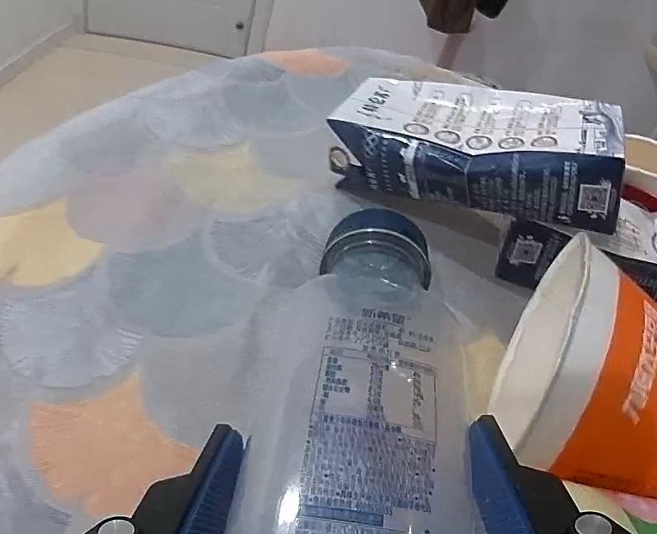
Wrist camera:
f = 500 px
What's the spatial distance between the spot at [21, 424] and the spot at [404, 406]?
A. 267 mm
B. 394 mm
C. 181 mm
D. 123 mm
D
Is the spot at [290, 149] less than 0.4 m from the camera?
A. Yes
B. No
A
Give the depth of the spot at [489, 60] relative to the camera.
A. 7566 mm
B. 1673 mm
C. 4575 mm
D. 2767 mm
B
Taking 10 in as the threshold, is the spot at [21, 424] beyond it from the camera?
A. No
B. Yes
A
